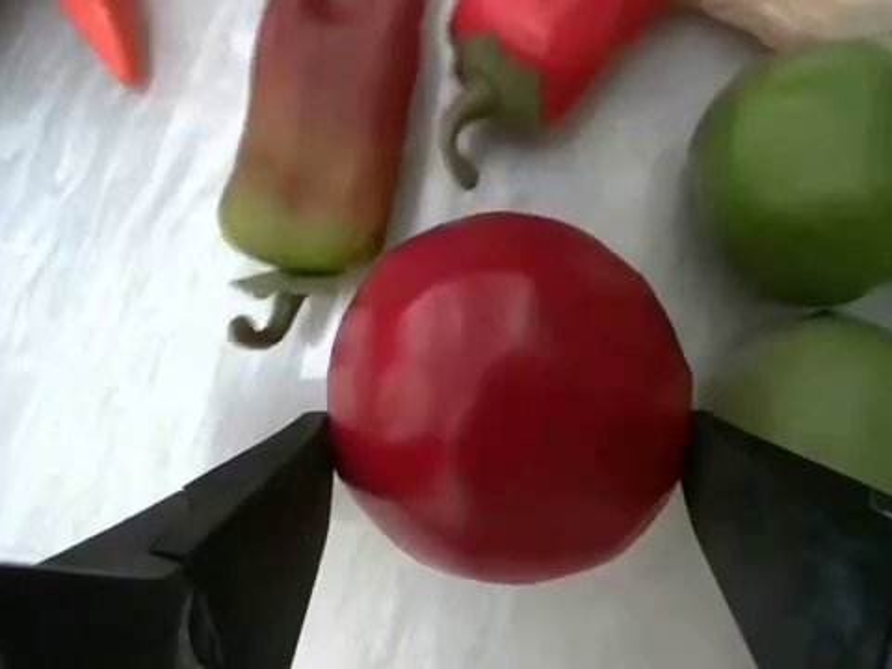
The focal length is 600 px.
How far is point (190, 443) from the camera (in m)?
0.147
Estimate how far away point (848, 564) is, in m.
0.066
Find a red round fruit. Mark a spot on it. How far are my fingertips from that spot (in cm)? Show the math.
Where the fingertips would meet: at (507, 446), depth ≈ 11.0 cm
Red round fruit: at (502, 391), depth ≈ 8.6 cm
Ahead = object depth − fingertip depth = 8.6 − 11.0 = -2.4 cm
Right of the fingertips ≈ -0.3 cm
Down from the fingertips ≈ -1.2 cm
Straight-line distance = √(ahead² + right² + down²) = √((-2.4)² + (-0.3)² + (-1.2)²) = 2.7 cm
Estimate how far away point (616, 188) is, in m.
0.142
